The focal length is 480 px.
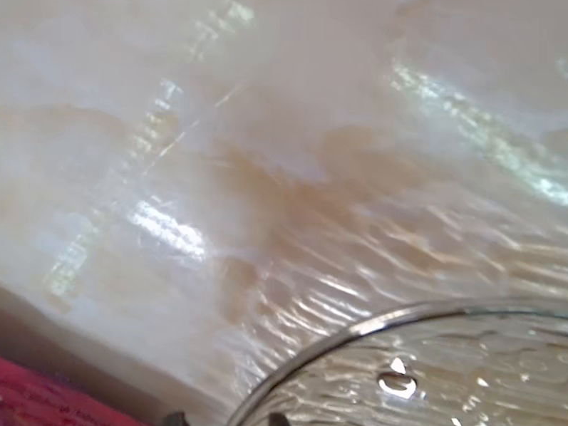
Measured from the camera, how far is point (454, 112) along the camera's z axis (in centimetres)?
9.6

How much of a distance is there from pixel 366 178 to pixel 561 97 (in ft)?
0.124

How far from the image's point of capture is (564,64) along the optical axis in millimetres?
92

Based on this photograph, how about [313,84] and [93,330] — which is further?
[93,330]

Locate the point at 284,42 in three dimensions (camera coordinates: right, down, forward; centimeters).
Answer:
(0.0, -3.1, 9.1)

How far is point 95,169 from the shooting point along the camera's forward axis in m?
0.102

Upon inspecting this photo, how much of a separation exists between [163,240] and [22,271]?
38mm

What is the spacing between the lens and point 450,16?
8.9 cm

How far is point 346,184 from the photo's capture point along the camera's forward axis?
103 mm

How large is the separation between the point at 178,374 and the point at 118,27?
0.081 meters

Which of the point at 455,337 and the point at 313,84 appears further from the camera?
the point at 455,337

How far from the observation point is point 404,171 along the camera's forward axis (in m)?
0.101

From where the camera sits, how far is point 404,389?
12.2 centimetres

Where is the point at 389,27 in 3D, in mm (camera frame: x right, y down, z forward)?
(19, -33, 89)

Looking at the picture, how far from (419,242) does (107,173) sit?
0.228 ft

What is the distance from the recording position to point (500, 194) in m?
0.103

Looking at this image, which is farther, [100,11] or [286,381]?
[286,381]

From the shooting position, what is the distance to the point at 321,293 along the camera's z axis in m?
0.114

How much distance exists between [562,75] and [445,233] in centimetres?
3.5

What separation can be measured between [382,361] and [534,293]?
3.6cm

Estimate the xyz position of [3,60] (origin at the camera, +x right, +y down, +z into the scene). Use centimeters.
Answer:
(-6.0, -3.0, 9.2)
